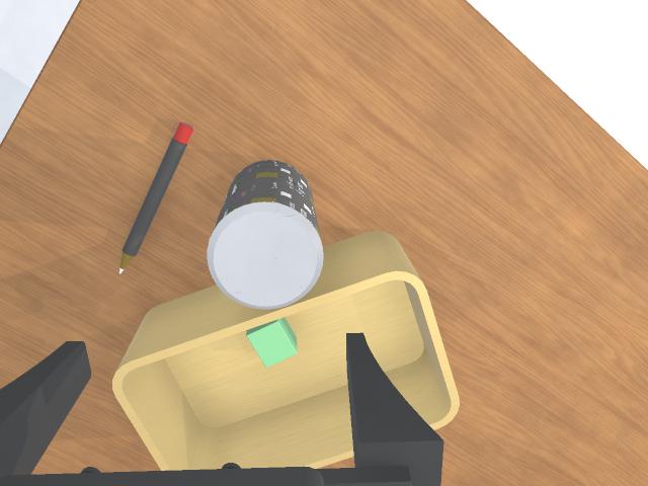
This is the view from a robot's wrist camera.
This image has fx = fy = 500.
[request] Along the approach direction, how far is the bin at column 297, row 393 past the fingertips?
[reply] approximately 222 millimeters
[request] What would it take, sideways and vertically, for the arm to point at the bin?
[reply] right: 18 millimeters; down: 183 millimeters
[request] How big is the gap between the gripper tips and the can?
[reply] approximately 100 millimeters
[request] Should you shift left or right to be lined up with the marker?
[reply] left
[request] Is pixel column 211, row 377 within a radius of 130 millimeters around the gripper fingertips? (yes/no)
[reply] no
